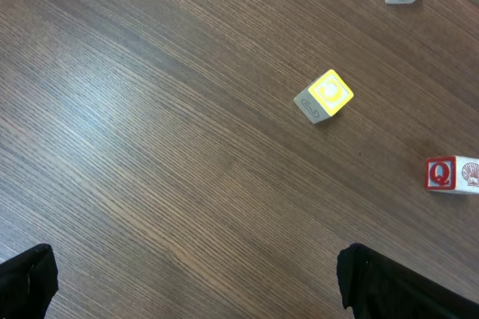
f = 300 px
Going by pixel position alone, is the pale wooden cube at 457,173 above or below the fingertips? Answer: above
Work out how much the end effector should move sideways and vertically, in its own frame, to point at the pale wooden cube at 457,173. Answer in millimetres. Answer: right 215 millimetres, then down 52 millimetres
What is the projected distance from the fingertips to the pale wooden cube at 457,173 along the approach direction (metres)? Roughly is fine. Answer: 0.15 metres
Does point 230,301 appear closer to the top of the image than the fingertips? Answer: no
